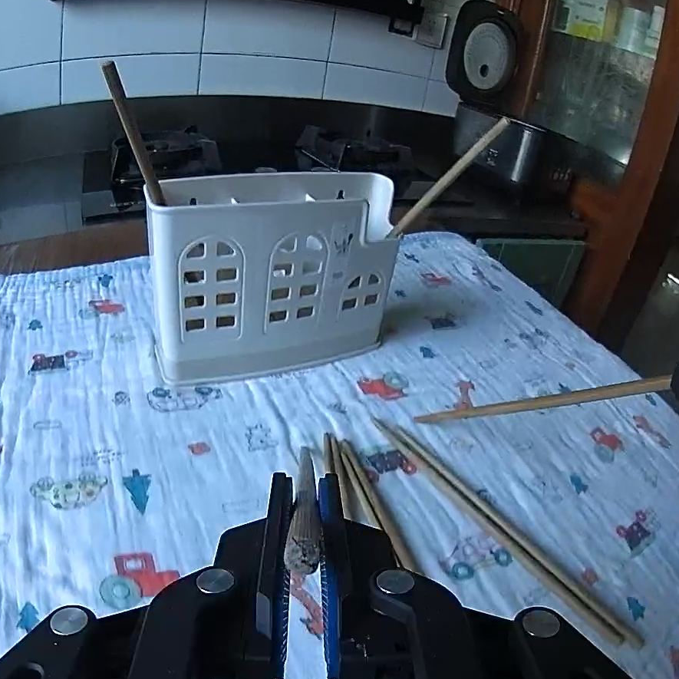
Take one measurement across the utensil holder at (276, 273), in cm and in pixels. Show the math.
Physical span ≈ 15.5 cm
Opposite edges: (268, 175), (281, 371)
Span in the image = √((281 − 268)² + (371 − 175)²) = 196 px
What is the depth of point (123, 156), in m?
0.741
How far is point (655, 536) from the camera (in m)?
0.275
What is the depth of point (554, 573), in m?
0.250
